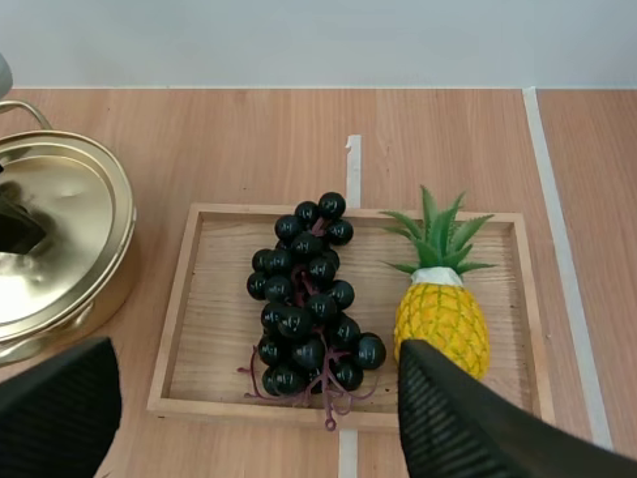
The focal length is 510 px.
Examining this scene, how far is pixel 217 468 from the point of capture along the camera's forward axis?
0.339 m

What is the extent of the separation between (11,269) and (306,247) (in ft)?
0.643

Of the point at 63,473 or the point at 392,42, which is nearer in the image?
the point at 63,473

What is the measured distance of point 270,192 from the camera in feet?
1.437

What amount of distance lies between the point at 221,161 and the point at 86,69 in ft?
0.560

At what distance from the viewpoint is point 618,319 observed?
37.0cm

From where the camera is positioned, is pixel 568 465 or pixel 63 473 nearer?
pixel 568 465

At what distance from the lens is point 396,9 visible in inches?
16.10

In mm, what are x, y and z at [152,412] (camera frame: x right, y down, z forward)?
(-111, 115, 340)

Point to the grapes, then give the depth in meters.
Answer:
(310,299), 0.329 meters

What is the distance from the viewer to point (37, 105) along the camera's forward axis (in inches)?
19.75

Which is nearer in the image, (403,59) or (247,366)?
(247,366)

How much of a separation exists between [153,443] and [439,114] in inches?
14.15

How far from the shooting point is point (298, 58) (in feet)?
1.508

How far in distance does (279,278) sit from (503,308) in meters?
0.164

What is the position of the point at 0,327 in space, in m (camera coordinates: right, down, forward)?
(-0.197, 0.054, 0.312)

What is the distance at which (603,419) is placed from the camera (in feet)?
1.113

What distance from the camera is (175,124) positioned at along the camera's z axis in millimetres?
480
